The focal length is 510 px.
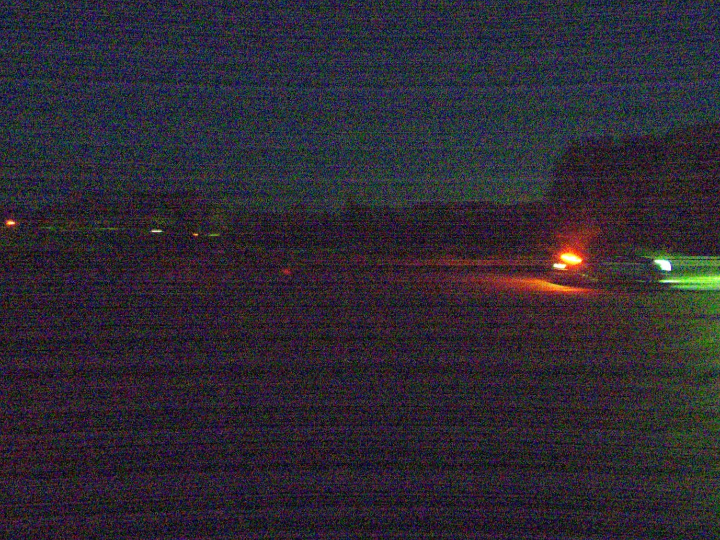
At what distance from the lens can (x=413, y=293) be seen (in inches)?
690

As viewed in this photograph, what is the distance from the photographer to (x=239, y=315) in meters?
12.7

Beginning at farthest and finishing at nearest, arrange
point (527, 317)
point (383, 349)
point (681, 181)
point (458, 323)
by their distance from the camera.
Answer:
point (681, 181) > point (527, 317) > point (458, 323) > point (383, 349)

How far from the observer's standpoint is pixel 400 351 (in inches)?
306

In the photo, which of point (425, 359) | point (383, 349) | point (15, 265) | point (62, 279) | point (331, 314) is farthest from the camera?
point (15, 265)

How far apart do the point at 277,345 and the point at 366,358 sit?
1799mm

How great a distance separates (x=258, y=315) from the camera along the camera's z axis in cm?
1303

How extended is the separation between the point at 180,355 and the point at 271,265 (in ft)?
63.8

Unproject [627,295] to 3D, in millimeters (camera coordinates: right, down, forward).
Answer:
(8466, 768, 15841)

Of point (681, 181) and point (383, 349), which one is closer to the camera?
point (383, 349)

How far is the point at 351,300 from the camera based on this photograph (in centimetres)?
1501

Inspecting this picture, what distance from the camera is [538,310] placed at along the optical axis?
14.0 meters

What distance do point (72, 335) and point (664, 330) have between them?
36.5ft

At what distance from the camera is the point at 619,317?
41.5ft

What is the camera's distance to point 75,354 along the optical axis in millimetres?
7671

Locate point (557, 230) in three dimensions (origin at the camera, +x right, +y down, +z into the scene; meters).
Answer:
(29.13, -5.59, 74.42)

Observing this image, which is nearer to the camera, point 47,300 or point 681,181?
point 47,300

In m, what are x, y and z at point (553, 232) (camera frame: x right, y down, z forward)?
(29.11, -5.43, 75.63)

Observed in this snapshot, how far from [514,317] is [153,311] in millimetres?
9164

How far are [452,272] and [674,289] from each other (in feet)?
34.7

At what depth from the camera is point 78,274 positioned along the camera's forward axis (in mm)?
25111

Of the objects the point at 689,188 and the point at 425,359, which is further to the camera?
the point at 689,188

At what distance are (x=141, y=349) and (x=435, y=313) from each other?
783 cm
